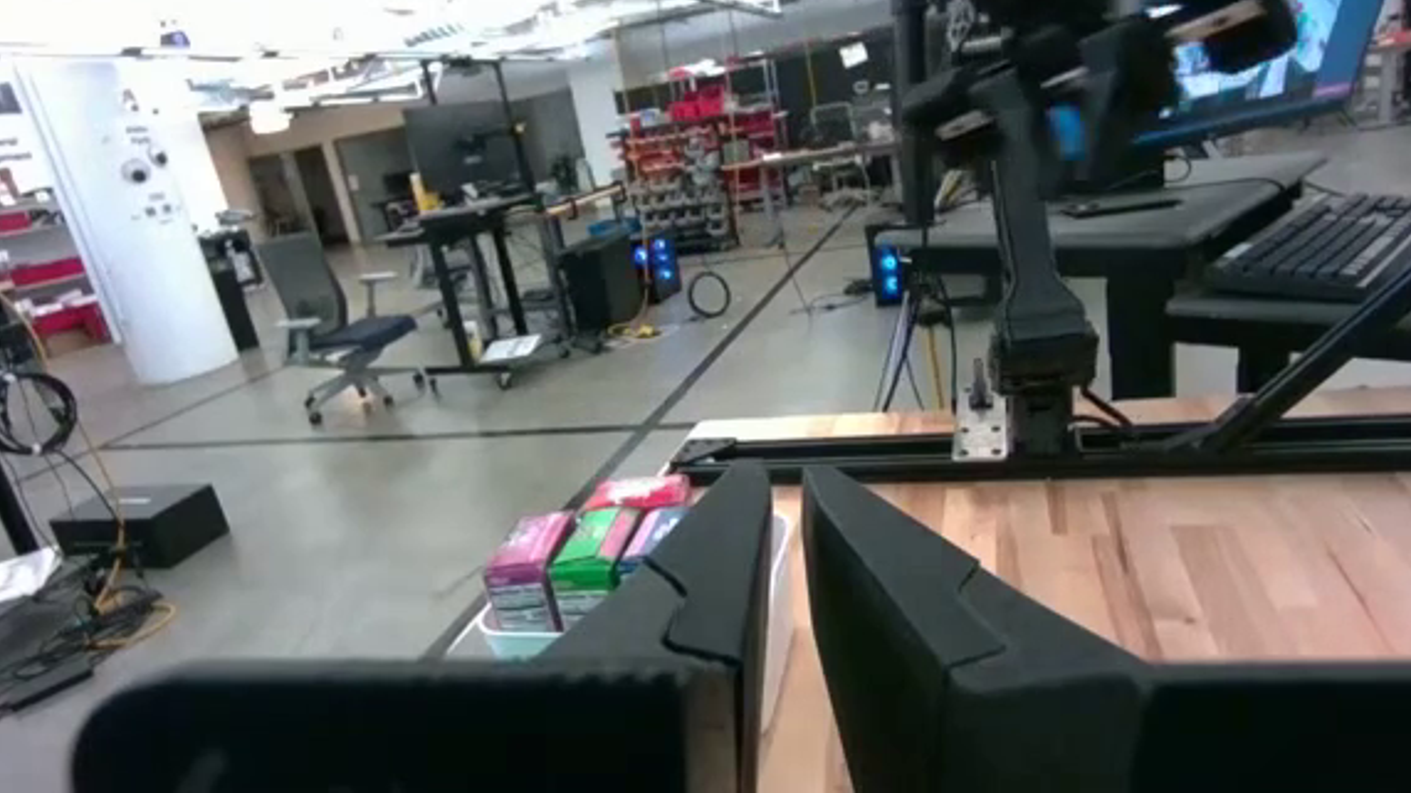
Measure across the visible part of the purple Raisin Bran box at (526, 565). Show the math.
True span: about 7.1 cm
Opposite edges: (518, 632), (532, 516)
Span in pixels = sqrt((532 - 518)^2 + (632 - 516)^2) = 117 px
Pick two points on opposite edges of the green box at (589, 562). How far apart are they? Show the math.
True span: about 7.2 cm
Opposite edges: (560, 614), (621, 510)
Span in pixels = sqrt((621 - 560)^2 + (614 - 510)^2) = 121 px
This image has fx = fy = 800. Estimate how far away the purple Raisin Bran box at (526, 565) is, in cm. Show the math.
Depth = focal length * true span / span in pixels = 800 * 7.1 / 117 = 48.5 cm
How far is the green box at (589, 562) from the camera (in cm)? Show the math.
Depth = focal length * true span / span in pixels = 800 * 7.2 / 121 = 47.6 cm
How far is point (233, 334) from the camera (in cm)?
469.8
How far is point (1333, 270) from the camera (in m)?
0.741
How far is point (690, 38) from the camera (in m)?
4.951
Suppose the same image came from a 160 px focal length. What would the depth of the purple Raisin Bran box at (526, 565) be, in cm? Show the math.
Depth = focal length * true span / span in pixels = 160 * 7.1 / 117 = 9.7 cm
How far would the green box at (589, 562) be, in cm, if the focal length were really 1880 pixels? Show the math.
Depth = focal length * true span / span in pixels = 1880 * 7.2 / 121 = 111.9 cm
